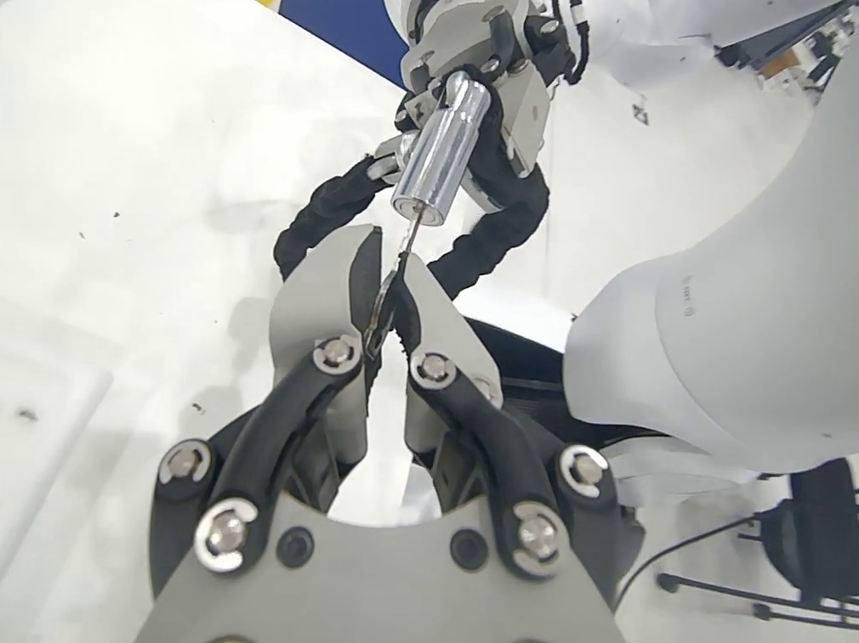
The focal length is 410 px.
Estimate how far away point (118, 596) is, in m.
0.28
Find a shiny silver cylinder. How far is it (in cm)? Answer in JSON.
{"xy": [433, 172], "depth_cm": 12.0}
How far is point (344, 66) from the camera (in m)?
0.59
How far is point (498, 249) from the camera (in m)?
0.21
